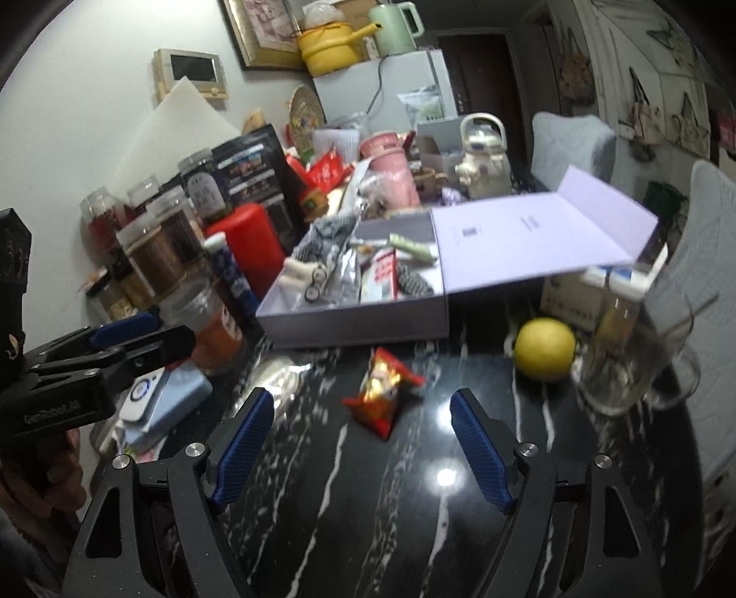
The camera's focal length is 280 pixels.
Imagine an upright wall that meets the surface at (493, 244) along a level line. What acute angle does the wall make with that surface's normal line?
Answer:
approx. 5°
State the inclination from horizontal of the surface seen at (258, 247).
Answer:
approx. 90°
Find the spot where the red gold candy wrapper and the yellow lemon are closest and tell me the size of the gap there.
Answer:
approx. 8.4 cm
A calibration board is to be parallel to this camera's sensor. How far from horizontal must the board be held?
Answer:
approx. 54°
